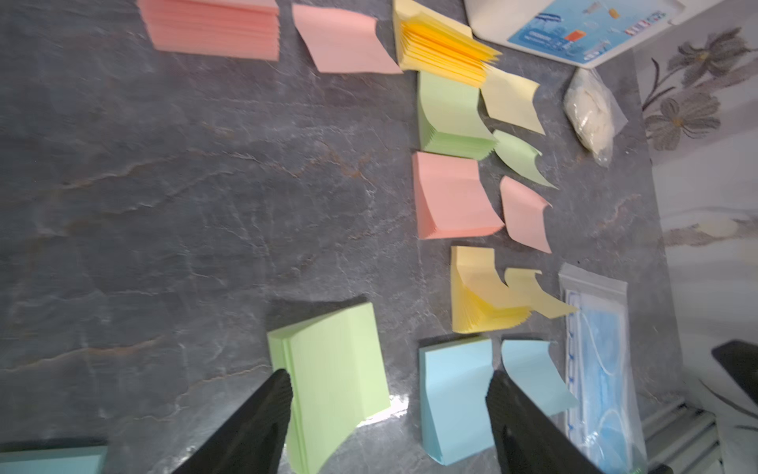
Q1. Imagine looking back at the camera from the far side of the scene. Would the blue page near (456, 364) be on your left or right compared to the green page near (327, 351)?
A1. left

Q2. Does moving the pink page near (338, 33) a short way to the left in the image take it farther from the blue page near (456, 364)?
A2. yes

